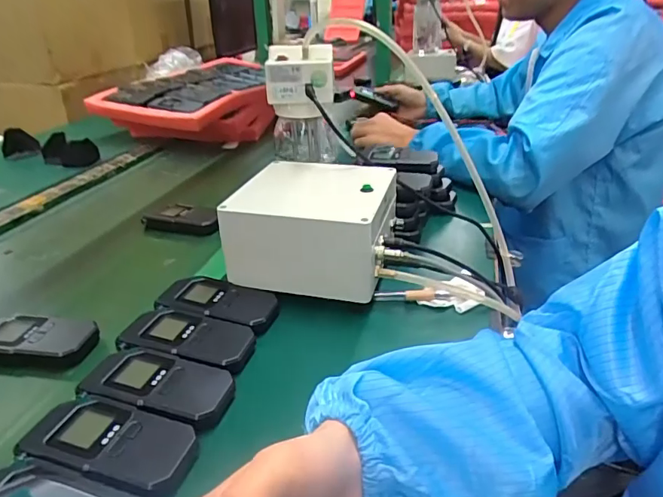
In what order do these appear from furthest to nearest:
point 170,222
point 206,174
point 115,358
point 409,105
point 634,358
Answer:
point 409,105
point 206,174
point 170,222
point 115,358
point 634,358

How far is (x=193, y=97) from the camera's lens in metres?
1.040

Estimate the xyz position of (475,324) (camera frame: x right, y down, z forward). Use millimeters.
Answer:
(146, 77, 492)

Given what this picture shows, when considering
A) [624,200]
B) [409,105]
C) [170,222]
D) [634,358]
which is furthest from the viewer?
[409,105]

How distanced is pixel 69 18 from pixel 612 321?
1.338 m

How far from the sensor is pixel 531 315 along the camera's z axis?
36.2cm

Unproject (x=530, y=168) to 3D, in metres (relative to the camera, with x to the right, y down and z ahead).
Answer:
(0.289, -0.116, 0.702)

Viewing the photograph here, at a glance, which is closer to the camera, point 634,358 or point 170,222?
point 634,358

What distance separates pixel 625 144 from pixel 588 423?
59.1 cm

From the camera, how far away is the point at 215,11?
1706mm

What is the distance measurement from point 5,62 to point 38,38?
139 mm

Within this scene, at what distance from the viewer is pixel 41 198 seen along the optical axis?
0.790m

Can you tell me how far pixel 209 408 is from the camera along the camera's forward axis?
371mm

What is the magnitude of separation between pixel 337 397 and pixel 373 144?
0.701m

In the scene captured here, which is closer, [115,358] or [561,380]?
[561,380]

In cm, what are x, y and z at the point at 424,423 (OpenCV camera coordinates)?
(5.5, 10.4, 28.7)

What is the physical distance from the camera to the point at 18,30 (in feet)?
3.470

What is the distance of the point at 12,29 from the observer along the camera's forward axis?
3.488 ft

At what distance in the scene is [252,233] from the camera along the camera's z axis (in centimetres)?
48.4

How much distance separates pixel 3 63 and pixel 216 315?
1.063m

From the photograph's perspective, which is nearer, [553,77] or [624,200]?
[553,77]

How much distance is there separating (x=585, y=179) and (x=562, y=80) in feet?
0.581

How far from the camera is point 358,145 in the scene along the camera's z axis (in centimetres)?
93.5
